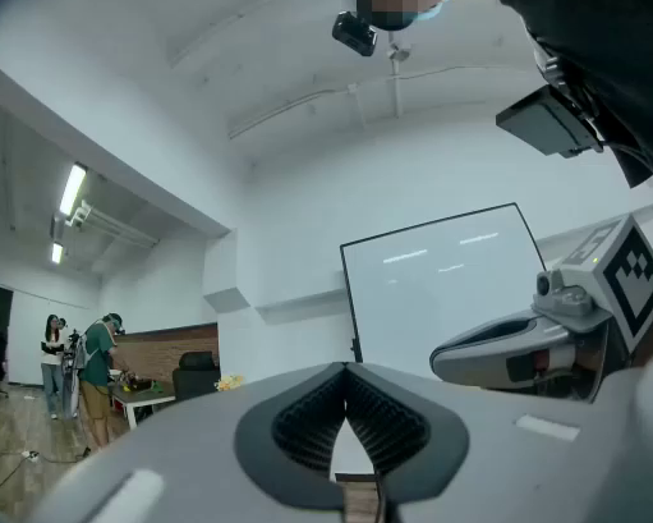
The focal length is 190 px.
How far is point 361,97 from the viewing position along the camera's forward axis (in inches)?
53.04

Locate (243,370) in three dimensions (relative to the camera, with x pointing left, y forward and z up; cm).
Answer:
(68.5, 139.3, -87.1)

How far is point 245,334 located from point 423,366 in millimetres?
1321

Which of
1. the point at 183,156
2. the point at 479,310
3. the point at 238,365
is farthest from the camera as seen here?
the point at 238,365

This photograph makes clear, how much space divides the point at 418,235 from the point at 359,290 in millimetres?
492

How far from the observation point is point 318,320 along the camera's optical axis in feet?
4.739

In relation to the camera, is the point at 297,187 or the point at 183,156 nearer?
the point at 183,156

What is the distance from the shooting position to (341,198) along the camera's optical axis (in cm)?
150.1

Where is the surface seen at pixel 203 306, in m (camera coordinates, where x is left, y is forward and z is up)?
(1.280, 1.829, -0.454)

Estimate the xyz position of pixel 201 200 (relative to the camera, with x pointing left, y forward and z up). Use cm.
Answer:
(92.5, 128.4, 45.3)

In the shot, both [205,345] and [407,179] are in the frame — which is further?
[205,345]

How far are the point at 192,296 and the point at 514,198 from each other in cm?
311.2

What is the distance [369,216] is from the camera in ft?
4.549

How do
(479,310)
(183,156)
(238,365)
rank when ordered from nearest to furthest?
(479,310) < (183,156) < (238,365)

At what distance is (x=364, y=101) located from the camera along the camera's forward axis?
1.380 m

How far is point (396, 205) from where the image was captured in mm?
1334

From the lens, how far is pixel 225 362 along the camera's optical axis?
4.823ft

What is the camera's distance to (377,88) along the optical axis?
4.107 ft

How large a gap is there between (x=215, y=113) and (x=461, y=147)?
216.0 centimetres

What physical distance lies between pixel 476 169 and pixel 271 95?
1766 mm

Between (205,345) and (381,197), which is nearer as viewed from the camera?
(381,197)

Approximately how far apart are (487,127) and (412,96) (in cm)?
72.6

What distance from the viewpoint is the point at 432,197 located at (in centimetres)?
125.2
